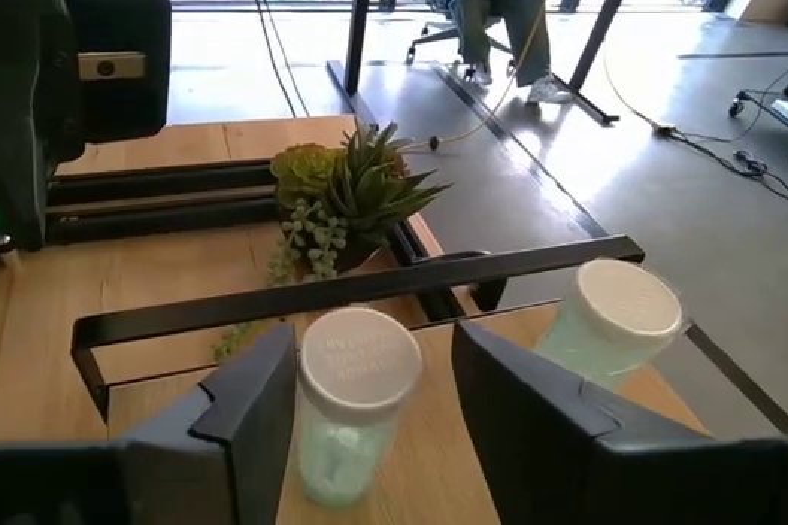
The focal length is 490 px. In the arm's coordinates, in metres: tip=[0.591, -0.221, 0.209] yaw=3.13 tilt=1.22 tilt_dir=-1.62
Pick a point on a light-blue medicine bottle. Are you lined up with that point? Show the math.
Light-blue medicine bottle: pixel (354, 394)
Going straight down, the gripper lands at: (384, 339)
Gap right in the picture ~ -0.007 m
Gap up in the picture ~ -0.015 m
Picture right, in the arm's axes = (cos(yaw), sin(yaw)) = (cos(3.13), sin(3.13)) = (-1.000, 0.012)
Picture up, in the arm's axes = (-sin(yaw), cos(yaw)) = (-0.012, -1.000)
Move = gap right * picture right + gap up * picture up = -0.007 * (-1.000, 0.012) + (-0.015) * (-0.012, -1.000) = (0.007, 0.015) m
New position = tip + move = (0.591, -0.221) + (0.007, 0.015) = (0.598, -0.206) m
Length of the move = sqrt(0.007**2 + 0.015**2) = 0.017 m
Lined up (within 0.02 m)? 0.017 < 0.02, so yes
